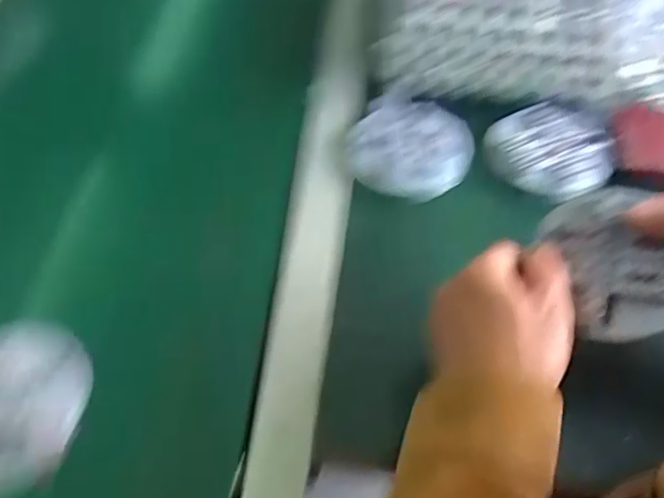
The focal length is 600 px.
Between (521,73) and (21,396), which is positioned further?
(521,73)

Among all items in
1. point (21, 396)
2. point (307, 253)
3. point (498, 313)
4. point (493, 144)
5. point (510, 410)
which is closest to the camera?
point (510, 410)

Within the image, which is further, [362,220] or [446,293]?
[362,220]

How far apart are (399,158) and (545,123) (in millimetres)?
151

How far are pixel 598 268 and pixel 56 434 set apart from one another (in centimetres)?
37.7

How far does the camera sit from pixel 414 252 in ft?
1.729

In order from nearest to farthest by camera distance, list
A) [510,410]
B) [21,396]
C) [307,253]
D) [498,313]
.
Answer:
[510,410] < [498,313] < [21,396] < [307,253]

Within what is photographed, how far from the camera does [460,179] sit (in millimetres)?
544

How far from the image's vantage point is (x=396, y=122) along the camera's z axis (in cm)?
56.7

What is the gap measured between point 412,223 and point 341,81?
182 mm

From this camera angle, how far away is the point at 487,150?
0.554 meters

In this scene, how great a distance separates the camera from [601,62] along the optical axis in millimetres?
580

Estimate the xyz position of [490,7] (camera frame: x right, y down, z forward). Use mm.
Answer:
(149, -227, 563)

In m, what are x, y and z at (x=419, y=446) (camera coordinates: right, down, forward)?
(0.048, 0.108, 0.327)

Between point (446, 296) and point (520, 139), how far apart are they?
0.821 feet

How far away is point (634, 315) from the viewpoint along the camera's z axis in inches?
15.05

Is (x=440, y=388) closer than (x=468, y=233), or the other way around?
(x=440, y=388)

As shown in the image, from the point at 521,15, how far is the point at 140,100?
1132 mm

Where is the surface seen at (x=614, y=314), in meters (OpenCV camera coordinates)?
(0.182, 0.042, 0.385)

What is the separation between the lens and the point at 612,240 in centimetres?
40.0

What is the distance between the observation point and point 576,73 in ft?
1.927

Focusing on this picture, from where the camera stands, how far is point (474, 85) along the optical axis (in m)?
0.596

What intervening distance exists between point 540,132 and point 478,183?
0.276 feet
